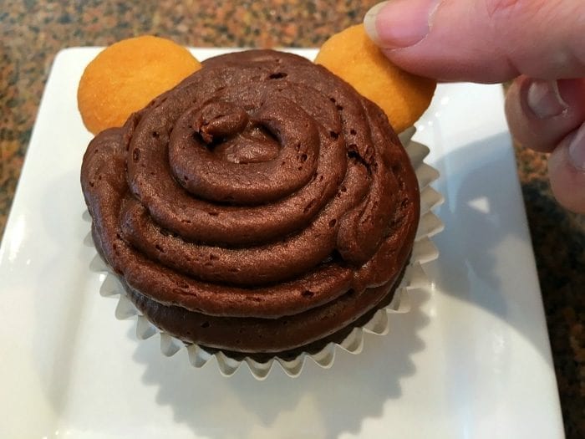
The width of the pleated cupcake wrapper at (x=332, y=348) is 71 millimetres.
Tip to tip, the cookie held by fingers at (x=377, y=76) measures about 26 millimetres.
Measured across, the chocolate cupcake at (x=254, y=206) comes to 66 millimetres.
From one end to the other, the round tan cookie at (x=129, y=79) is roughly 26 millimetres.
